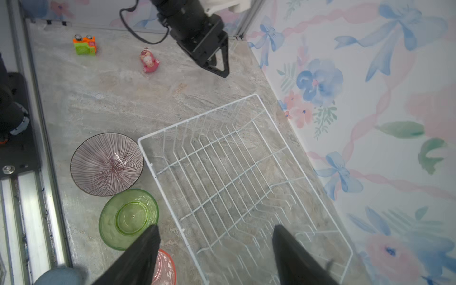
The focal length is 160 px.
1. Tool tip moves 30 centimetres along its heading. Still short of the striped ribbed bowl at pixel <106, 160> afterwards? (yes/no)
no
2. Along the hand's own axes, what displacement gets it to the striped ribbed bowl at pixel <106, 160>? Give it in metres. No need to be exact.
0.22 left, 0.10 down, 0.22 forward
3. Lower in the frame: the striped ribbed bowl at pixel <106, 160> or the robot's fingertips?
the robot's fingertips
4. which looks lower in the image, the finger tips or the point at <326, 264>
the point at <326, 264>
